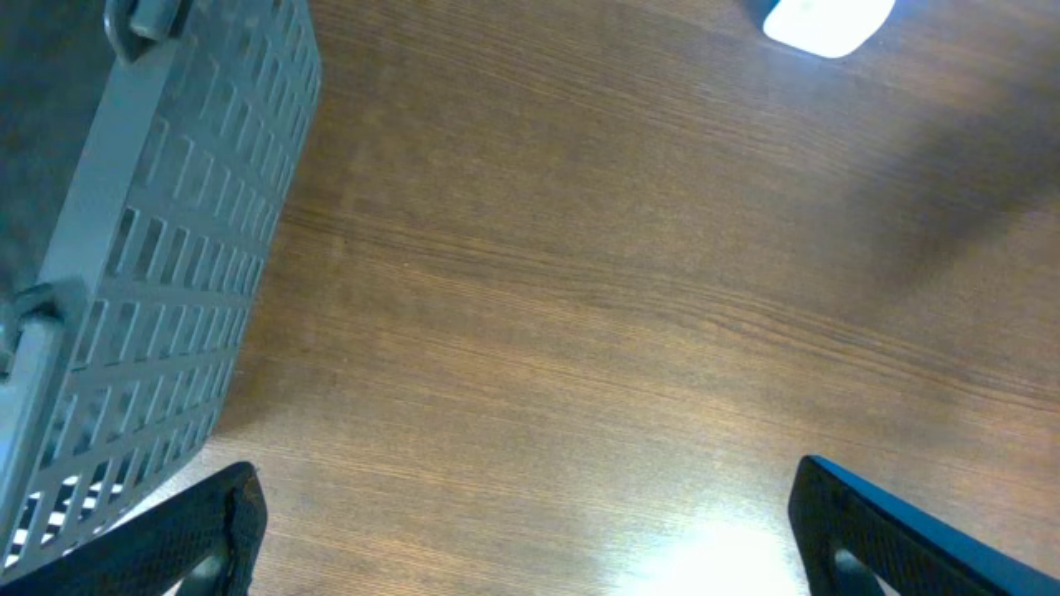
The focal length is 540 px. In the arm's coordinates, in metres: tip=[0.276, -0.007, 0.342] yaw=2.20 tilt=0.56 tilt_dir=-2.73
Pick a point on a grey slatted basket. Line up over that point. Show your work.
Grey slatted basket: at (153, 262)
Where the gripper would land: (471, 375)
Error right in the picture ≈ -0.148 m
Error up in the picture ≈ 0.060 m
Picture right, in the arm's axes = (cos(yaw), sin(yaw)) = (cos(2.20), sin(2.20)) = (-0.589, 0.808)
Picture up, in the arm's axes = (-sin(yaw), cos(yaw)) = (-0.808, -0.589)
Move = error right × picture right + error up × picture up = -0.148 × (-0.589, 0.808) + 0.060 × (-0.808, -0.589) = (0.039, -0.155) m
Goal = tip + move = (0.276, -0.007) + (0.039, -0.155) = (0.315, -0.162) m
Distance to move = √(0.039² + (-0.155)²) = 0.160 m
Lined up to begin with (within 0.02 m)? 0.160 ≥ 0.02, so no
